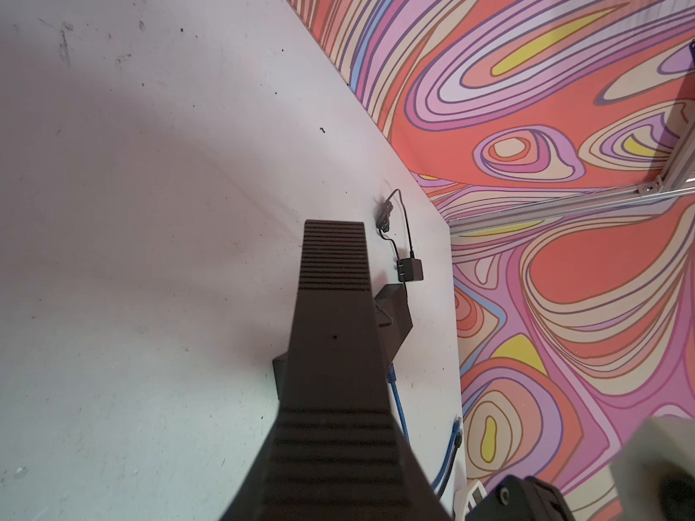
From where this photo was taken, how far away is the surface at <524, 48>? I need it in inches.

It's about 16.4 in away.

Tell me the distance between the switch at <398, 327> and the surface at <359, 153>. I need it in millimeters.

Roughly 235 mm.

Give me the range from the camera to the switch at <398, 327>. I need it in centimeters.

Close to 39.5 cm.

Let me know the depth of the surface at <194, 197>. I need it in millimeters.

Roughly 199 mm from the viewpoint.

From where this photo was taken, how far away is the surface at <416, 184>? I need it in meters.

I'd say 0.628 m.

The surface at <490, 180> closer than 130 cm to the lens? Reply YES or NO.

YES.

